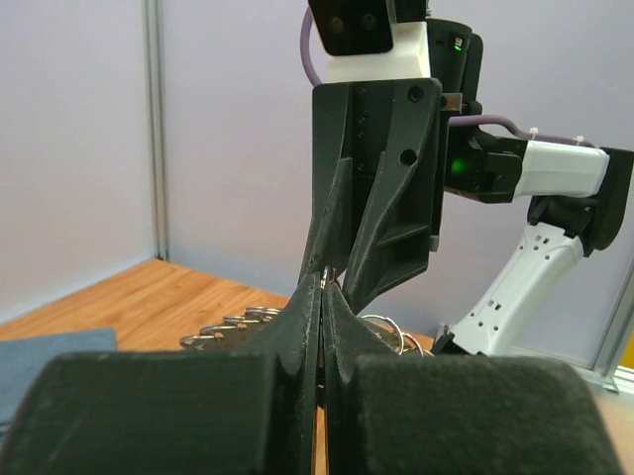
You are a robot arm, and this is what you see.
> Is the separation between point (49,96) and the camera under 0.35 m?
Nope
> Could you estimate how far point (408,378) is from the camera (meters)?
Approximately 0.033 m
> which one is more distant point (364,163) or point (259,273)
Point (259,273)
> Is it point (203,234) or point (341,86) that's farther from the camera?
Point (203,234)
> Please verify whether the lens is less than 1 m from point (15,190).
Yep
